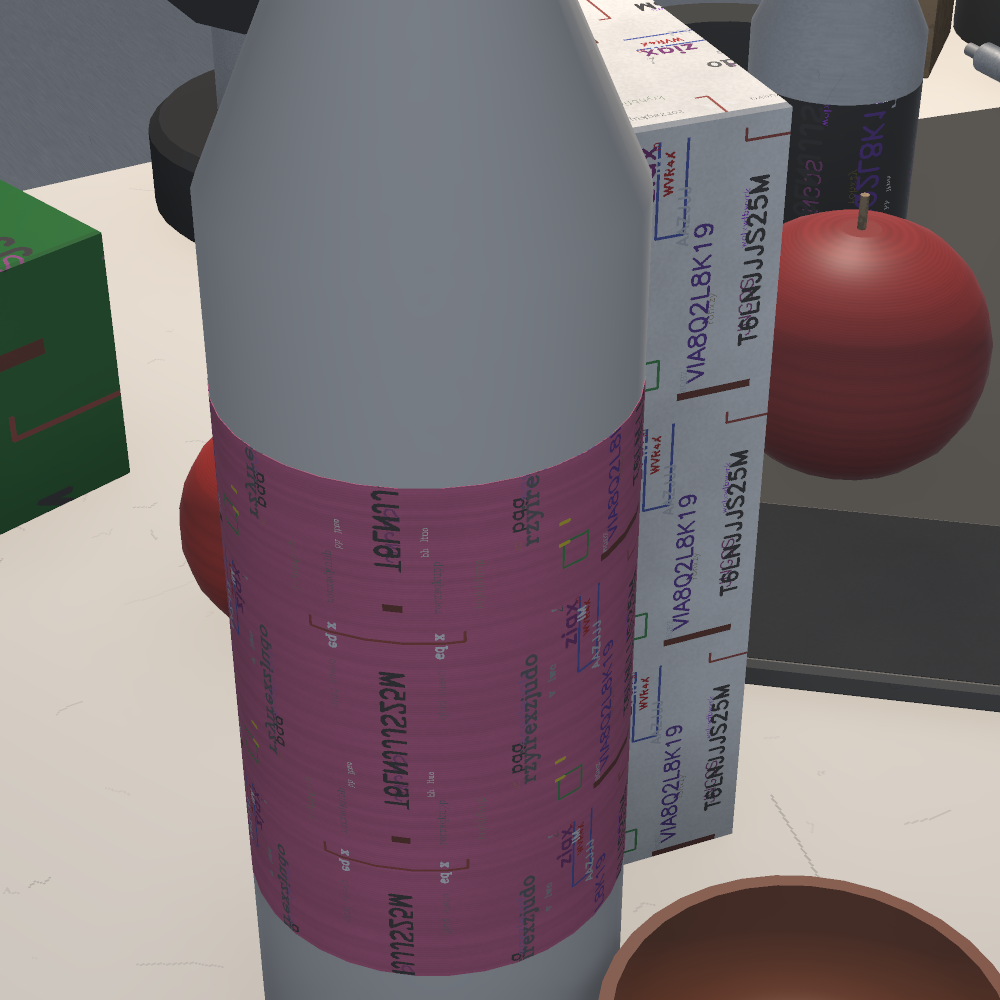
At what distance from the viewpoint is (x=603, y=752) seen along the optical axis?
38.0 centimetres

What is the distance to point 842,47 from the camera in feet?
1.964

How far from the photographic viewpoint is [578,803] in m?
0.379

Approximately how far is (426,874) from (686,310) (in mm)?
117

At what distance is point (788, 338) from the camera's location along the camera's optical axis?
1.829 ft

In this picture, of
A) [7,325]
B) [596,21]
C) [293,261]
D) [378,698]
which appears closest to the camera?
[293,261]

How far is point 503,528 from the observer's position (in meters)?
0.334

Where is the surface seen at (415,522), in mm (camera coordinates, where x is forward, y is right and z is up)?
(330, -14, -4)

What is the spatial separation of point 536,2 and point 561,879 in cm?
16.6

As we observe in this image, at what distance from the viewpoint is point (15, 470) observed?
0.574 m

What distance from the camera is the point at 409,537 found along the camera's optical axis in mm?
332

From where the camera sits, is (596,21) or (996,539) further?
(996,539)

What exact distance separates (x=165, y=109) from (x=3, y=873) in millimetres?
352

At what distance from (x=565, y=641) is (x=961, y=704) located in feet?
0.616

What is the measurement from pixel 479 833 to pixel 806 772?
0.149 m

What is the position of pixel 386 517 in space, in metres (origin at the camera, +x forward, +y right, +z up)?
(0.330, -0.018, -0.003)

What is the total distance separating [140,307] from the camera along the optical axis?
693mm

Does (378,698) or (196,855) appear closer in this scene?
(378,698)

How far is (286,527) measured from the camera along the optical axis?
34.0 centimetres

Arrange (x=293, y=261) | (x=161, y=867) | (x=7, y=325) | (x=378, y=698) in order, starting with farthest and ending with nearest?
(x=7, y=325) > (x=161, y=867) > (x=378, y=698) > (x=293, y=261)

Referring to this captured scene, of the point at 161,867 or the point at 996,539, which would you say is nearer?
the point at 161,867

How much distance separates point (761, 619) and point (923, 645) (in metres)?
0.041

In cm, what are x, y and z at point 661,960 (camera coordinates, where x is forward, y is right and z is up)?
(42.3, 3.3, -9.5)
